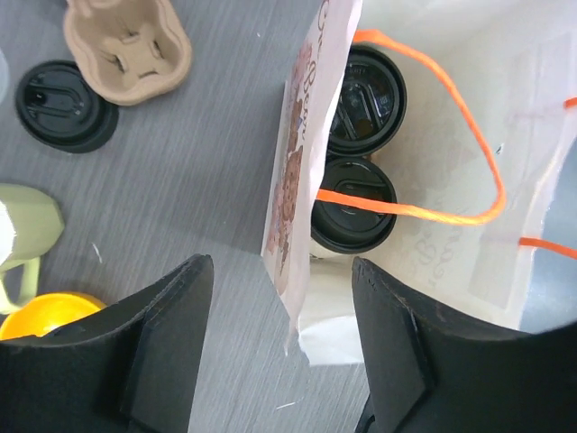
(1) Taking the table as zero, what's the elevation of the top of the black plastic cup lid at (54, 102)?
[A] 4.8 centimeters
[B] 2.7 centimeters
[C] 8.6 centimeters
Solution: A
